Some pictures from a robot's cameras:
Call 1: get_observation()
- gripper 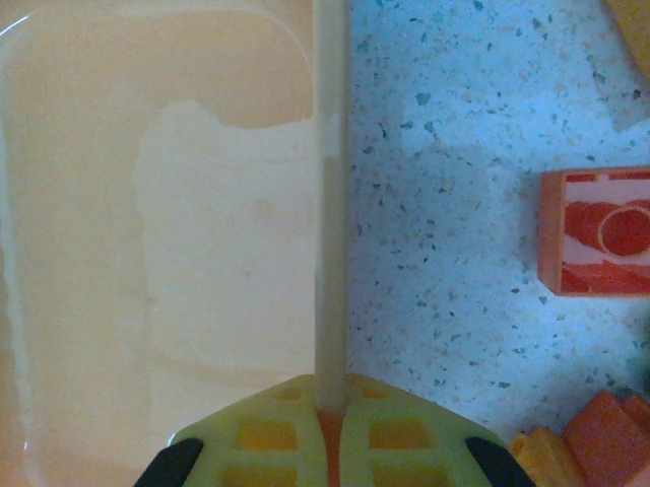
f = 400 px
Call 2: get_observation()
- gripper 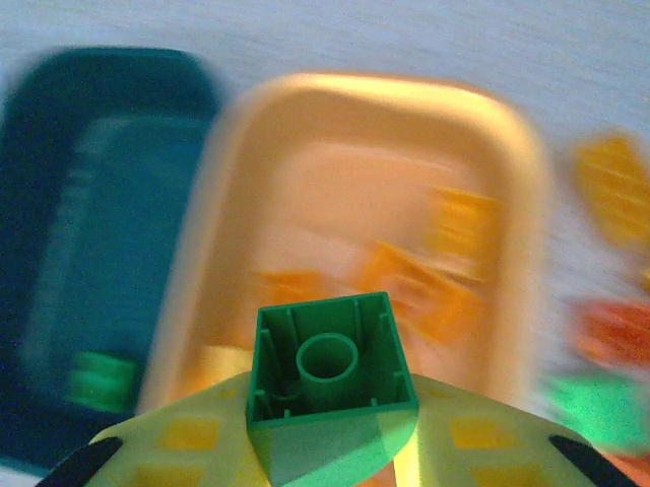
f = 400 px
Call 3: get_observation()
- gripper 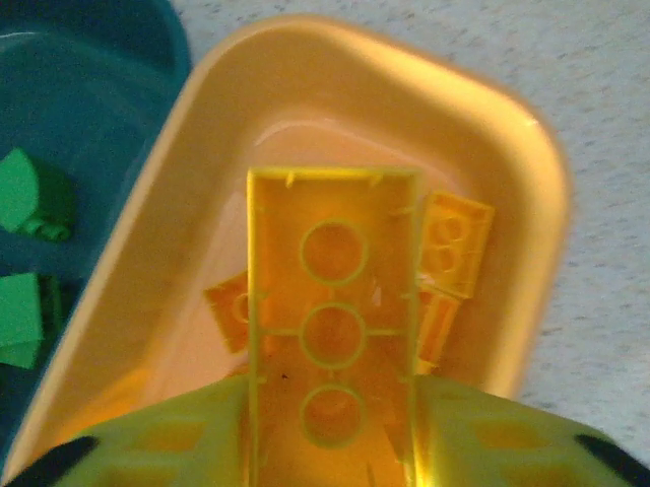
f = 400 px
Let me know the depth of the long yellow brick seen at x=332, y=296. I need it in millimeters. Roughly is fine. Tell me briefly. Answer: 85 millimeters or so.
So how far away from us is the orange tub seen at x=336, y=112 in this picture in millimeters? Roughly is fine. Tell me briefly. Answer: 215 millimeters or so.
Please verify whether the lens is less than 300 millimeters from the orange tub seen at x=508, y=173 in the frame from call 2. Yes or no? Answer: Yes.
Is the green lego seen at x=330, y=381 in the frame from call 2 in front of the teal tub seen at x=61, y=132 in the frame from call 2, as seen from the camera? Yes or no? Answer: Yes.
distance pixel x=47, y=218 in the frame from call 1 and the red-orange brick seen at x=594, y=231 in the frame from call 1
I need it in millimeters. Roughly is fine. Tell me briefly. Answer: Just about 182 millimeters.
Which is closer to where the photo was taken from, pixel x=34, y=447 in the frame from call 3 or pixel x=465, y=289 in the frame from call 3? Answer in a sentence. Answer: That would be pixel x=34, y=447 in the frame from call 3.
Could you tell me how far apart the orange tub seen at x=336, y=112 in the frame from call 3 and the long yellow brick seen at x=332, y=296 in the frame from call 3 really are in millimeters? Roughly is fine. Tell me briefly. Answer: Close to 154 millimeters.
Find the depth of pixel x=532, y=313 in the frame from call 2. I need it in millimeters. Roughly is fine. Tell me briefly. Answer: Roughly 231 millimeters.
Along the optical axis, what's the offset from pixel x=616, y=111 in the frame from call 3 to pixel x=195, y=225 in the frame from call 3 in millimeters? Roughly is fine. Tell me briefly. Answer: Looks like -36 millimeters.
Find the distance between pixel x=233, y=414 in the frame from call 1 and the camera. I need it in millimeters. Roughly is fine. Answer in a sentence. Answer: It's 71 millimeters away.
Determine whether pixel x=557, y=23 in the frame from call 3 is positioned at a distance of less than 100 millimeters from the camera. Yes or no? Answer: No.
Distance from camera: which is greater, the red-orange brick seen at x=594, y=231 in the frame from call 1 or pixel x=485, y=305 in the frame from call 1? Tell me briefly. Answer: Pixel x=485, y=305 in the frame from call 1, I'd say.
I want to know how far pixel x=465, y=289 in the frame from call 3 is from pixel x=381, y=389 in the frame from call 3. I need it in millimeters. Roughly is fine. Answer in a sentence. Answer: My estimate is 120 millimeters.
